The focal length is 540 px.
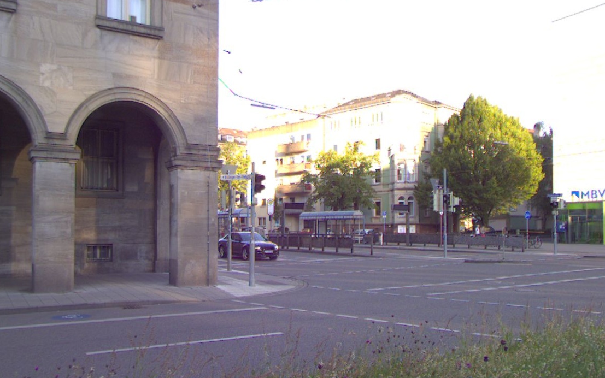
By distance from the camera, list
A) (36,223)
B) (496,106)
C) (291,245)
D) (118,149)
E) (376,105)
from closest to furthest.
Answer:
(36,223)
(118,149)
(291,245)
(496,106)
(376,105)

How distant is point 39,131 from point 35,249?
274 cm

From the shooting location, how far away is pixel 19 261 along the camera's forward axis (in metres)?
15.3

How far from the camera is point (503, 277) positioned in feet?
56.2

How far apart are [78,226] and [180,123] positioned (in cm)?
486

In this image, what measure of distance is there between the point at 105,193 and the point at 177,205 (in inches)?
144

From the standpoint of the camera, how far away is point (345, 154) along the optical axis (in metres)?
61.8

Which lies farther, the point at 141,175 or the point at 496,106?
the point at 496,106

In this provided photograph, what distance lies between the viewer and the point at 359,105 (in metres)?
68.1

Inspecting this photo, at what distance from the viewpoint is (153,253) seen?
17.5 m

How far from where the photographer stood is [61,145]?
42.5 feet

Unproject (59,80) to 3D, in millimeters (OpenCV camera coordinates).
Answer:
(-6000, -2582, 13063)

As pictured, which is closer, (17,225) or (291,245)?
(17,225)

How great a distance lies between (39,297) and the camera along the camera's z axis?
11413mm

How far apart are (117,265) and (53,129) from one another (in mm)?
5470

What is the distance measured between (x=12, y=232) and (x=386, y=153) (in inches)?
2114

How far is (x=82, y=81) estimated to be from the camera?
13356 millimetres

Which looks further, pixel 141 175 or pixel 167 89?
pixel 141 175

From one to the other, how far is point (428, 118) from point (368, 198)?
13055 mm

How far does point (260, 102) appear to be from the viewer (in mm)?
32395

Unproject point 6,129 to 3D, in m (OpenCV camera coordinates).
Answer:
(-8.68, -1.69, 15.40)

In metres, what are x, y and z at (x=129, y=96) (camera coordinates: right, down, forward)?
(-4.55, -2.33, 13.99)

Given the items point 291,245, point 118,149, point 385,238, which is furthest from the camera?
point 385,238
